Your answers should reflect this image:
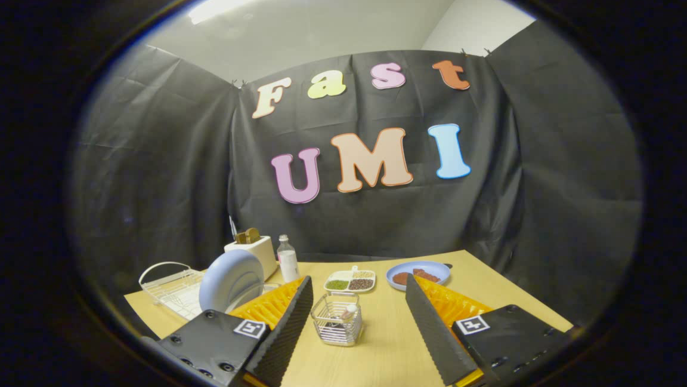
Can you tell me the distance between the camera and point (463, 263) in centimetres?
56.4

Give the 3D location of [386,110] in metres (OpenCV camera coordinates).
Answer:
(0.213, -0.496, 0.915)

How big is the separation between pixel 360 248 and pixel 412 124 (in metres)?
0.77

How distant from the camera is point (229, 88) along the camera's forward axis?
1012 millimetres

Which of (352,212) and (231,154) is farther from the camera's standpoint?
(231,154)

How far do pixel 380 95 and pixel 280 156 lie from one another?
665 mm

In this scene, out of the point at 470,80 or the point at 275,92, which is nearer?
the point at 470,80

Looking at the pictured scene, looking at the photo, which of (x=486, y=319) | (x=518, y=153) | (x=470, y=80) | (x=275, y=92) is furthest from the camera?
(x=275, y=92)

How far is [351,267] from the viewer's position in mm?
725

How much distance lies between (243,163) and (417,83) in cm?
114.1

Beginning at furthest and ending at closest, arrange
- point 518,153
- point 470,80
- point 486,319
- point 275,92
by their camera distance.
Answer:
point 275,92 → point 470,80 → point 518,153 → point 486,319

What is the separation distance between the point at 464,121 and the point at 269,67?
1.45 m

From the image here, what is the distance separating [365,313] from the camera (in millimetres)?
383

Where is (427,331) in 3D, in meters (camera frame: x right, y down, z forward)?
(0.046, 0.091, 0.077)

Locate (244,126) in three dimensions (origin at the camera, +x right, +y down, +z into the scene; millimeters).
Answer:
(-644, -492, 1078)

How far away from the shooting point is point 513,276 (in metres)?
0.62

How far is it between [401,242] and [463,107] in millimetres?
889

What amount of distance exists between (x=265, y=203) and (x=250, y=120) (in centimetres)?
63.1

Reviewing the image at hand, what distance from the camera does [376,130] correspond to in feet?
3.03

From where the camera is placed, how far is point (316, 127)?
3.277ft

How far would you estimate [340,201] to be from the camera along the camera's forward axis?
0.97 m

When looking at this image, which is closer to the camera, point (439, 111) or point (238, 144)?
point (439, 111)

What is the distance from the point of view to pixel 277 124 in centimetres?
105.4
